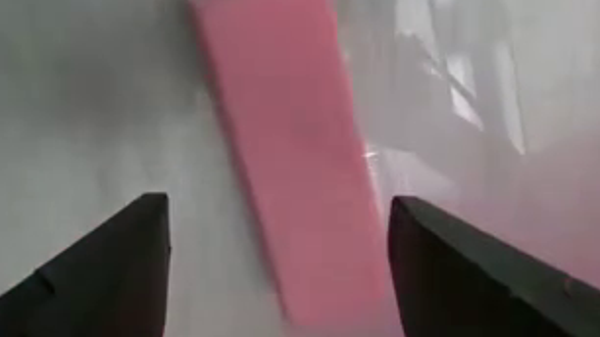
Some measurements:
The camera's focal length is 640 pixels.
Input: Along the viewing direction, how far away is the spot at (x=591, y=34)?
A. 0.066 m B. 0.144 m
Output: B
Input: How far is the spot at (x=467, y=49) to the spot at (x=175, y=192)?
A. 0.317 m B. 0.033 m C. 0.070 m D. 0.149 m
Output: C
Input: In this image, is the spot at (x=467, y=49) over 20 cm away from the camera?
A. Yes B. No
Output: B
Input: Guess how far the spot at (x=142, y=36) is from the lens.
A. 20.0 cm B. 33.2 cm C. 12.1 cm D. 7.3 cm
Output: C
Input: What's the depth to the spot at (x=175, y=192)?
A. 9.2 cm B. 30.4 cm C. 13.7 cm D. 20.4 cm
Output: C
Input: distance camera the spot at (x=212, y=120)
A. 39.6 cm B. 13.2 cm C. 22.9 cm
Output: B
